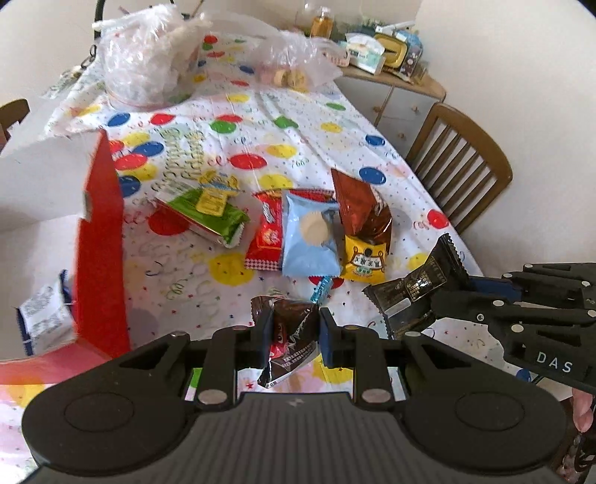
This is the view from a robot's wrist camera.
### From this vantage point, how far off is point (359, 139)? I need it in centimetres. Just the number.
50.1

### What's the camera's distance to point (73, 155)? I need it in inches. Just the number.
8.2

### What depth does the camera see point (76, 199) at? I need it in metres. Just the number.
0.249

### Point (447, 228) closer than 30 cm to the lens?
no

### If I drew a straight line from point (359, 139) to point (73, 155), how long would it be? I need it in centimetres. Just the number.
47.2

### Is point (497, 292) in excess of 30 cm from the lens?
no

